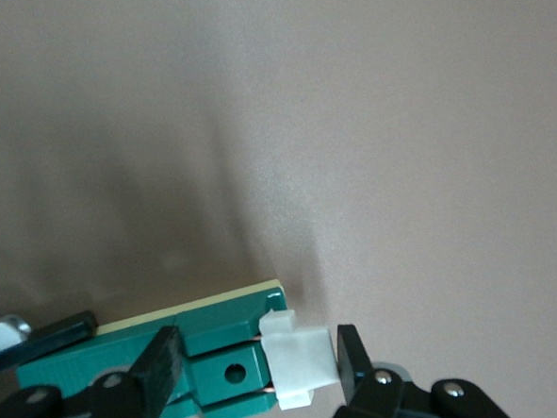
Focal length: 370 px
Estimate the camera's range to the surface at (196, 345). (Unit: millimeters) Around 149 mm
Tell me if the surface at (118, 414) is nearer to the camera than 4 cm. Nope
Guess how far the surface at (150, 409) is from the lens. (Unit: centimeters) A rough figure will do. Around 12 cm
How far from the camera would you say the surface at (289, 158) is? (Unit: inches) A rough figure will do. Around 8 in
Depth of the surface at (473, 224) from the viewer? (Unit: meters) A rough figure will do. Around 0.21 m
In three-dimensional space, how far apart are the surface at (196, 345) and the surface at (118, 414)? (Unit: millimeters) Around 61 mm
